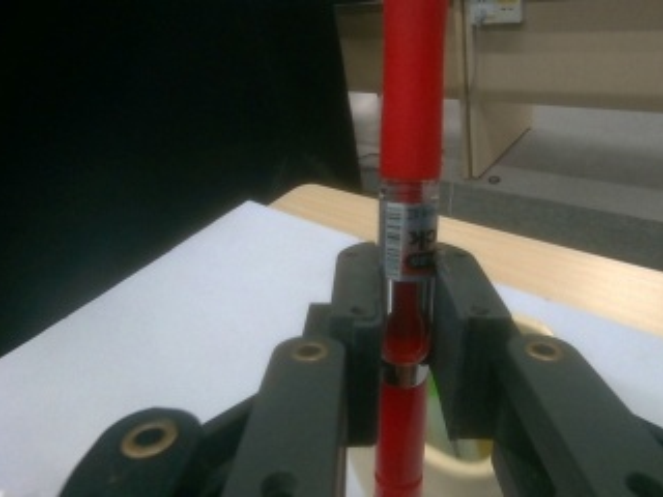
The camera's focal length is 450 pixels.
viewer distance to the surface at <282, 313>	16.2 in.
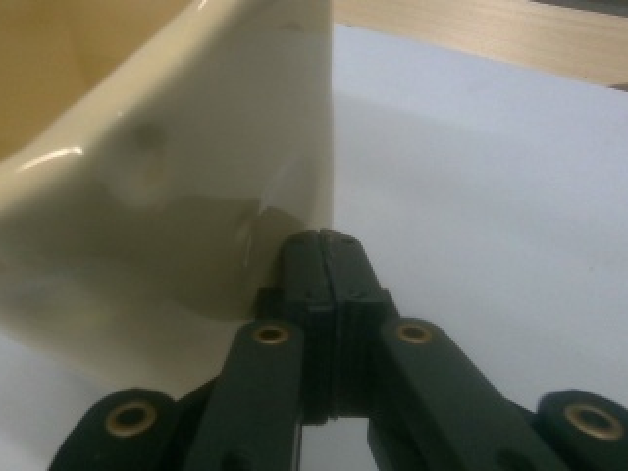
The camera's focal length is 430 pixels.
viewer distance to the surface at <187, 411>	2.3 in.
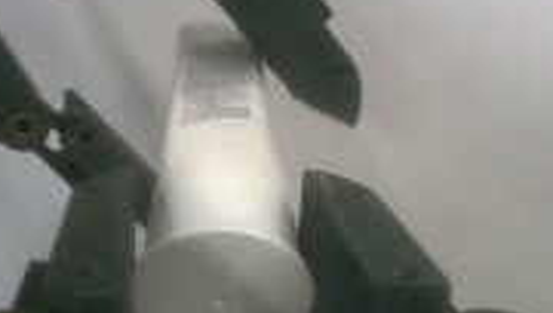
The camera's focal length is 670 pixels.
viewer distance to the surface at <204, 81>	4.9 in.
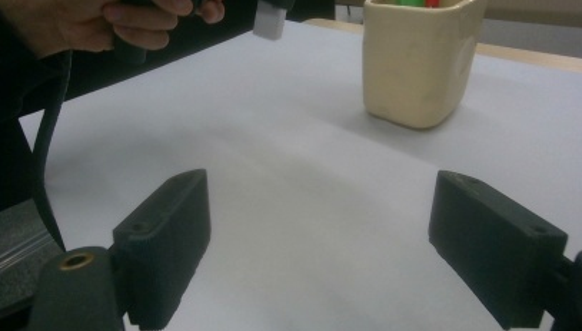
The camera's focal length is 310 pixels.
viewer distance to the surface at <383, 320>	6.8 in.
